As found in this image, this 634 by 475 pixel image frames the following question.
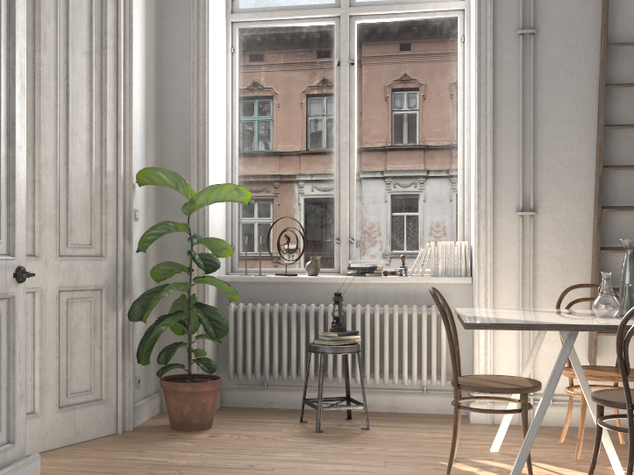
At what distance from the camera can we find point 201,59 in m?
5.38

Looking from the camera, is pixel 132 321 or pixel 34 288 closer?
pixel 34 288

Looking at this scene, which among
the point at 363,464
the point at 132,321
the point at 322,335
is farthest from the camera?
the point at 322,335

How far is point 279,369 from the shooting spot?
5431 mm

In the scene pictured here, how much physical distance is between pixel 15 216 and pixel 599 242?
3.42 m

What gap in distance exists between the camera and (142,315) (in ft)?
15.1

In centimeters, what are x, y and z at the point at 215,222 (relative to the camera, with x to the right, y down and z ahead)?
(-72, -11, 550)

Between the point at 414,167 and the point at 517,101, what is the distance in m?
0.91

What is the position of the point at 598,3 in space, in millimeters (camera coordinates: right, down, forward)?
(1776, -1480, 5042)

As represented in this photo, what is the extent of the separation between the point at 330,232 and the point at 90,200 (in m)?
1.88

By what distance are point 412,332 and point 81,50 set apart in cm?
274

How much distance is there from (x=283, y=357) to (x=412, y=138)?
183cm

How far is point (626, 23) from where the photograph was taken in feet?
16.5

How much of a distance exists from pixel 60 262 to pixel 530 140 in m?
2.99

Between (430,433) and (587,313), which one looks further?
(430,433)

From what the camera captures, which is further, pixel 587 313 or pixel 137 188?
pixel 137 188

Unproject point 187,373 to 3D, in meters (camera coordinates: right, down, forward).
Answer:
(-0.90, 0.94, 5.33)

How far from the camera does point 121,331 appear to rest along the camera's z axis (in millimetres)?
4665

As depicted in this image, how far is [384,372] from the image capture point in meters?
5.24

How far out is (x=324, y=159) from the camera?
576 centimetres

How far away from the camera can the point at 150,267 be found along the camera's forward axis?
5.22 metres

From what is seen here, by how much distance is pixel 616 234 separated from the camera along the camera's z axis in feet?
16.3

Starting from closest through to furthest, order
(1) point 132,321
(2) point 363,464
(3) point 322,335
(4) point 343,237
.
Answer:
(2) point 363,464 → (1) point 132,321 → (3) point 322,335 → (4) point 343,237
